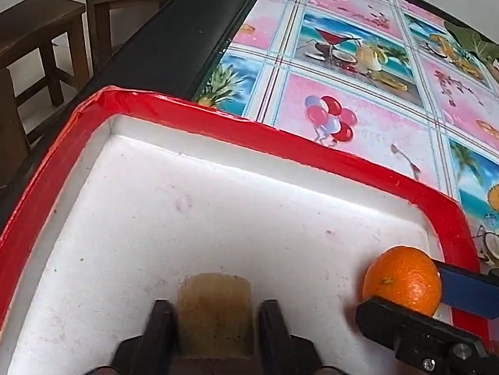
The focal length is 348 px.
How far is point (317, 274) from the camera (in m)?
0.152
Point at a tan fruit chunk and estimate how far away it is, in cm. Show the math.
Location: (214, 315)
Opposite edges: (212, 272), (216, 358)
Size in pixels = sqrt((216 - 212)**2 + (358 - 272)**2) = 86 px
True size ~ 2.8 cm
Depth = focal length * true size / size in pixels = 348 * 2.8 / 86 = 11.3 cm
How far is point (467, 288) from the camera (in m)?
0.125
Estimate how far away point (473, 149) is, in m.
0.240
